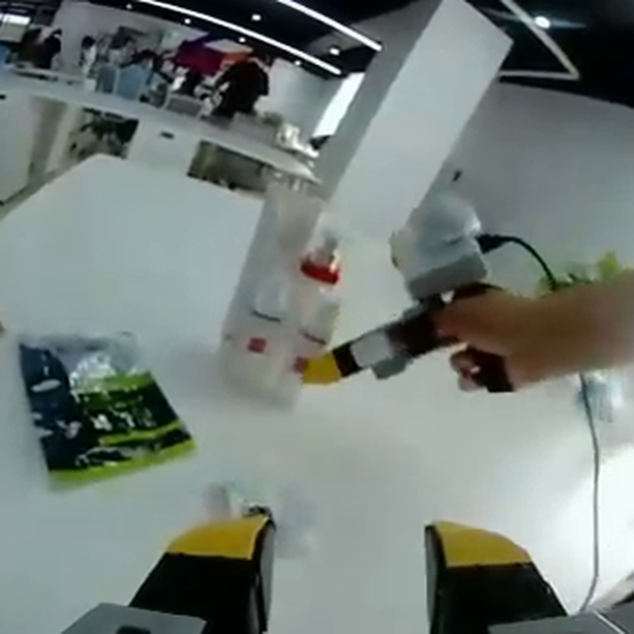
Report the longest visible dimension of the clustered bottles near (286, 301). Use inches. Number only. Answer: 7.4
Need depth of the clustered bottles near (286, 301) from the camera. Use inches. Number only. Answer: 13.8
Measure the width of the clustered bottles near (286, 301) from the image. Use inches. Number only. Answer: 3.7
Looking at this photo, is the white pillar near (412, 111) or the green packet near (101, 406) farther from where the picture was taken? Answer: white pillar
